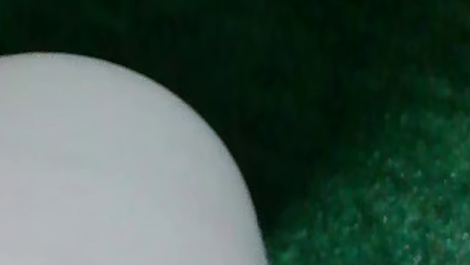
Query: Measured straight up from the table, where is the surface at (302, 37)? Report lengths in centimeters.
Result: 0.0
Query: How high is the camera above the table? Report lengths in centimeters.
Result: 15.2
